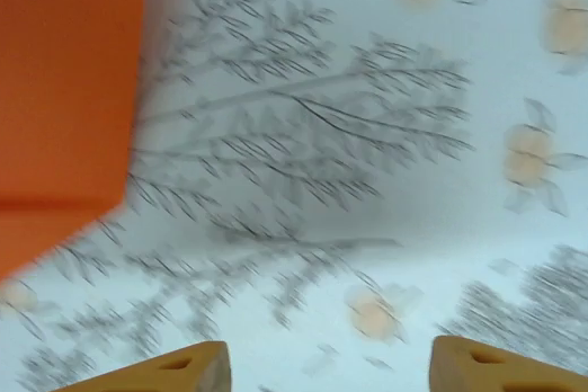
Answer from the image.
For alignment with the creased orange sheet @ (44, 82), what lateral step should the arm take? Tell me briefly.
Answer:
It comes to 61mm to the left.
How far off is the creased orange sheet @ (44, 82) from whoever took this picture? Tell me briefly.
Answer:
Depth: 94mm.
